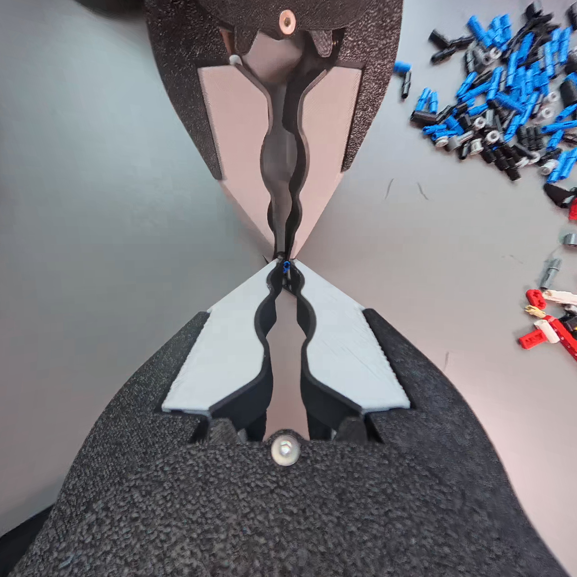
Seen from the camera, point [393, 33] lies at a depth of 3.8 inches.
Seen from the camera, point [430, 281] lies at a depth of 7.2 inches.
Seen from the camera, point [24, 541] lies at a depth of 6.2 inches.
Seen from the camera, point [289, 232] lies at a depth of 6.0 inches.
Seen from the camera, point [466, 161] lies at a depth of 7.2 inches.
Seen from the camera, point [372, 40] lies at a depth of 3.8 inches.
